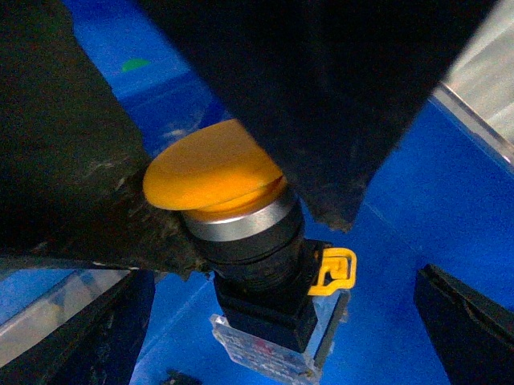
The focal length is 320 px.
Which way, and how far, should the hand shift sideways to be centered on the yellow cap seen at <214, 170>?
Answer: Left: 1.7 cm
